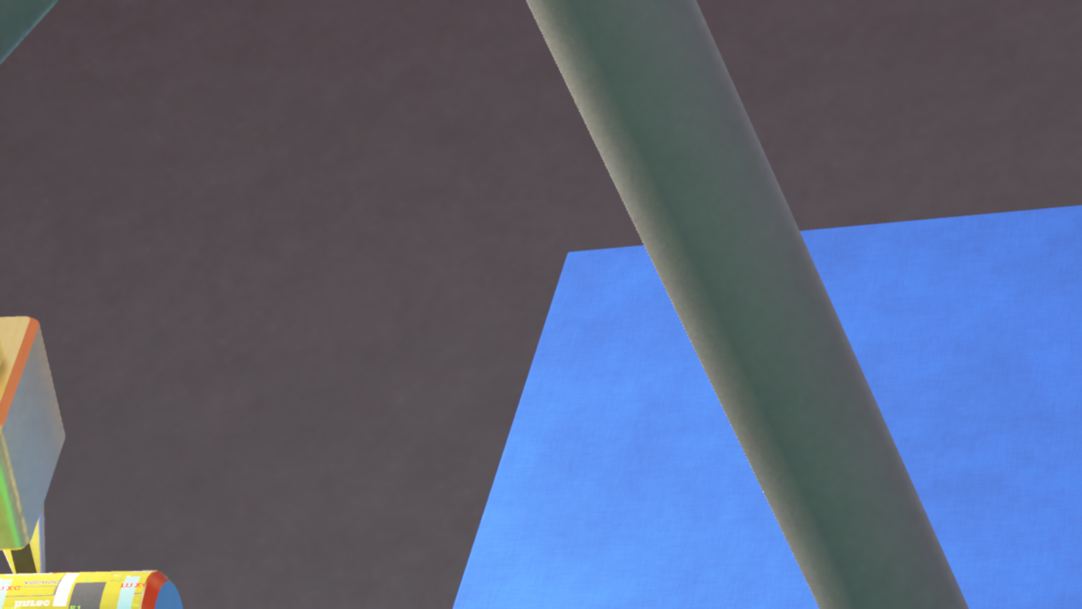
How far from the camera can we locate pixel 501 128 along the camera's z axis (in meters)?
3.690

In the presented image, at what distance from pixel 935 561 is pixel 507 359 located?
6.620ft

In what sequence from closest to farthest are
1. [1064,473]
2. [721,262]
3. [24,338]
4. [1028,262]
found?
[721,262] < [24,338] < [1064,473] < [1028,262]

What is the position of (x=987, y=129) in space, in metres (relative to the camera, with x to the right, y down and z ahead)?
(0.419, -0.164, 3.458)

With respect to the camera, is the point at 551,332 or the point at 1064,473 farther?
the point at 551,332

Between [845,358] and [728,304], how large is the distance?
0.060 m

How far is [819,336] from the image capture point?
1309mm

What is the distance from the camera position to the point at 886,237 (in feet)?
6.528

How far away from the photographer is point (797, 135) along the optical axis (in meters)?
3.537

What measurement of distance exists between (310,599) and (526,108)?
2.307 feet

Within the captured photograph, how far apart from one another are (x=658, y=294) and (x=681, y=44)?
0.781 m

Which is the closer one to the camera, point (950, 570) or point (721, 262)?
point (721, 262)

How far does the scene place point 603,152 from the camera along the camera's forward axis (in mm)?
1262

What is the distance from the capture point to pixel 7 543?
1.345 metres

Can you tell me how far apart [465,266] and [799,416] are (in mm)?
2212

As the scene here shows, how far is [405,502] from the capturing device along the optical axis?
3.268m

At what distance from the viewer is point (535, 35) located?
380.6 cm

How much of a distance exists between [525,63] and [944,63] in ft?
1.495

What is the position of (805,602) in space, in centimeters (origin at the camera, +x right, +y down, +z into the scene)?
(12.8, 14.4, 178.2)

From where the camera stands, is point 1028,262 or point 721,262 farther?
point 1028,262

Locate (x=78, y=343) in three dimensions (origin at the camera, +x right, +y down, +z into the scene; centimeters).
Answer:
(-45.2, 3.8, 360.5)

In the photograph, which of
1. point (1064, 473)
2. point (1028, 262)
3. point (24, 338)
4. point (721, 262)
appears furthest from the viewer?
point (1028, 262)

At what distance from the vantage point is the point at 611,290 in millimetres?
2022
